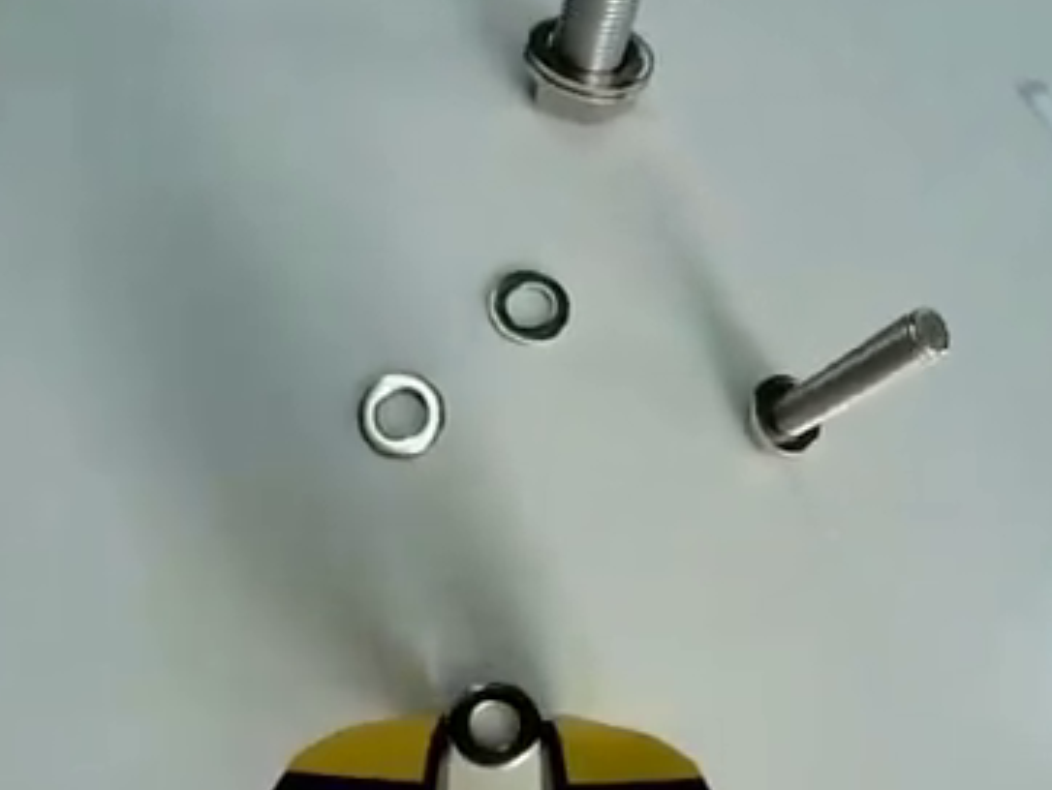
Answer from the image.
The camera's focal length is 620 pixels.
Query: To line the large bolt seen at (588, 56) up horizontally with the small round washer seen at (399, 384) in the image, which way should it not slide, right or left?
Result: right
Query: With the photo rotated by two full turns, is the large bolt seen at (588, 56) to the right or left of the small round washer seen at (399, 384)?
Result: right
